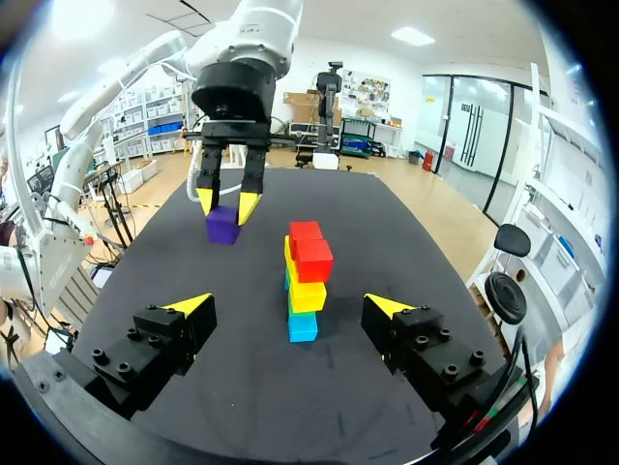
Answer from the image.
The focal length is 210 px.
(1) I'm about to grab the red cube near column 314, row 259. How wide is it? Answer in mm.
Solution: About 33 mm.
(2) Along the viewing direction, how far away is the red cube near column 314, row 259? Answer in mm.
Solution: About 179 mm.
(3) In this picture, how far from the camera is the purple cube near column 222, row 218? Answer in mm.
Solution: About 201 mm.
